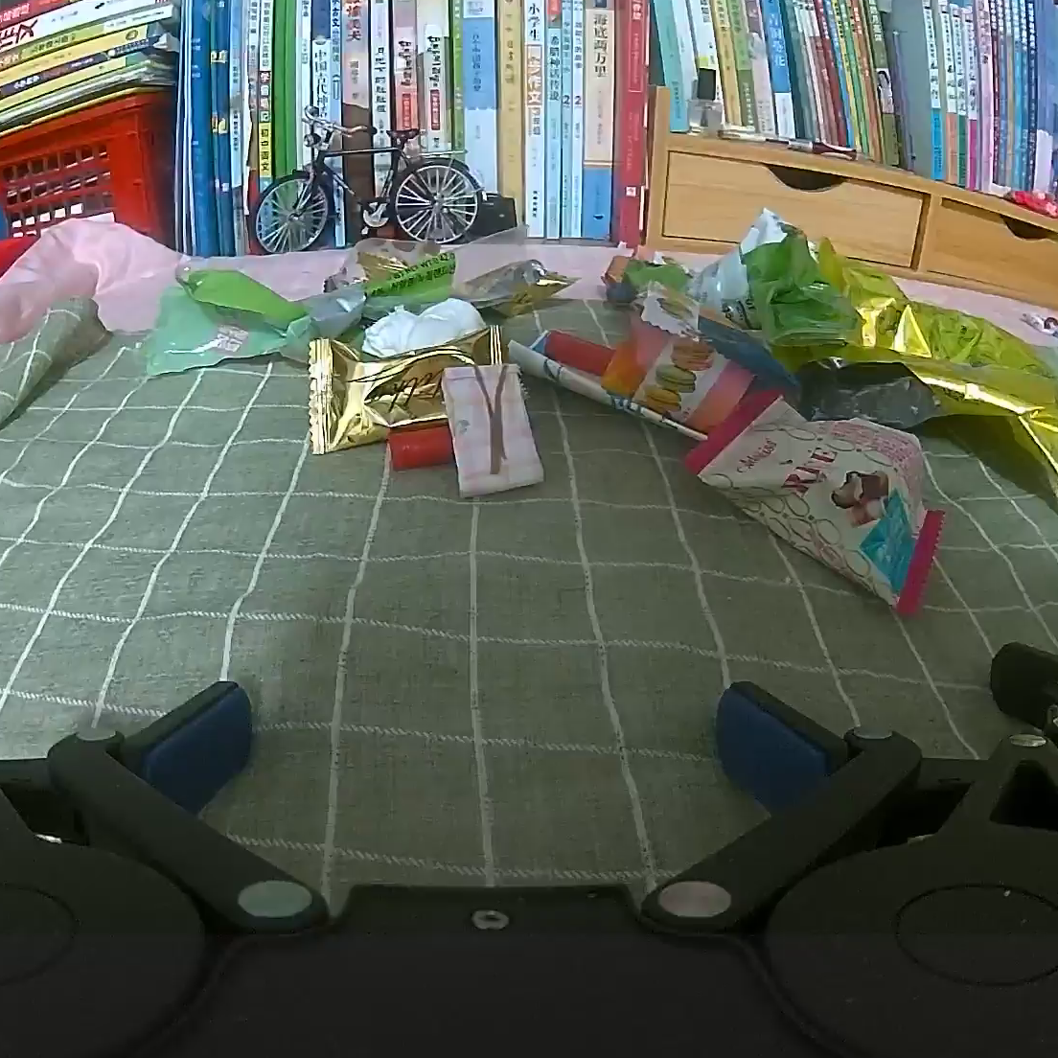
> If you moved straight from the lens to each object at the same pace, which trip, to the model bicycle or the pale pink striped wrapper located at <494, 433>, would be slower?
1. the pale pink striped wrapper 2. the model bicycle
2
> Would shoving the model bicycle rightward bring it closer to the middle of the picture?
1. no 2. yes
2
